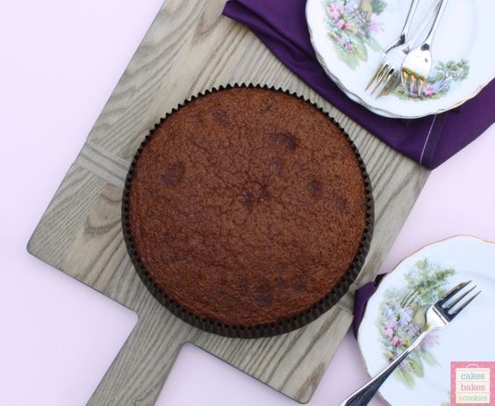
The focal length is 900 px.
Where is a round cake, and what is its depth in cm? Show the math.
Pixel: (247, 209)
Opposite edges: (125, 197), (369, 221)
Size in pixels = sqrt((369 - 125)^2 + (221 - 197)^2) = 245 px
Physical size: about 20.5 cm
Distance = focal length * physical size / size in pixels = 900 * 20.5 / 245 = 75.3 cm
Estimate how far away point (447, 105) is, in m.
0.837
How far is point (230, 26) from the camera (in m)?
0.868
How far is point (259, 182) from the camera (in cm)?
74.3
